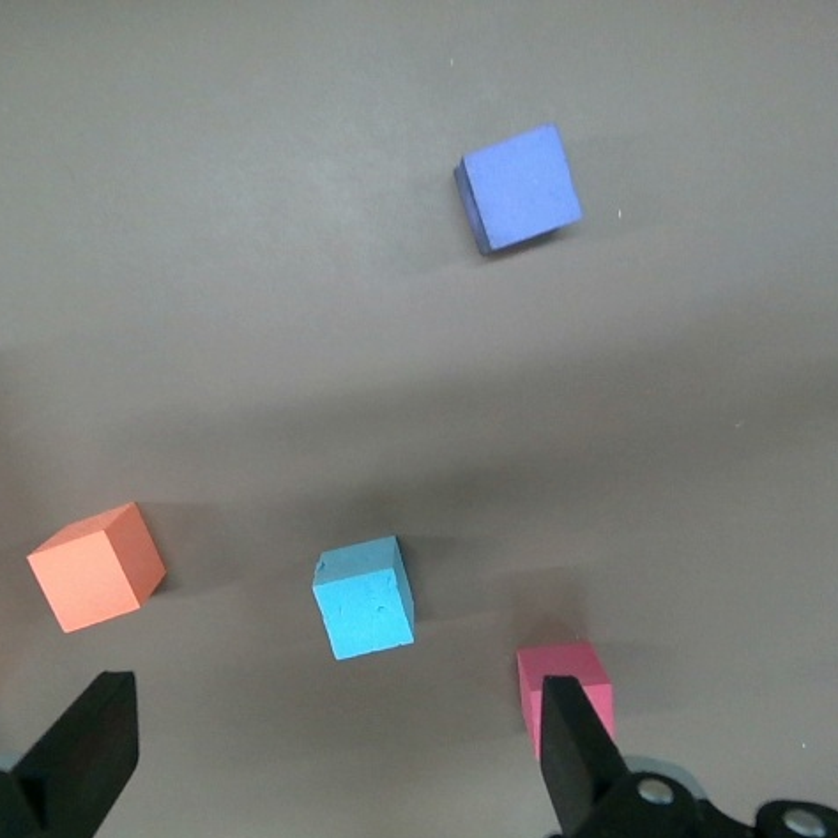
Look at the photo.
### If this photo were turned upside down, would the pink cube @ (575,658) show up to the left or right of the sky-blue block @ (363,591)? Format: JSON
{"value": "left"}

### If the photo were rotated a quarter turn clockwise, would the orange cube @ (99,566) end up nearer the top or bottom? Format: JSON
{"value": "top"}

### After a left-right flip of the image, is the orange cube @ (99,566) to the right or left of the pink cube @ (575,658)? Format: JSON
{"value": "right"}

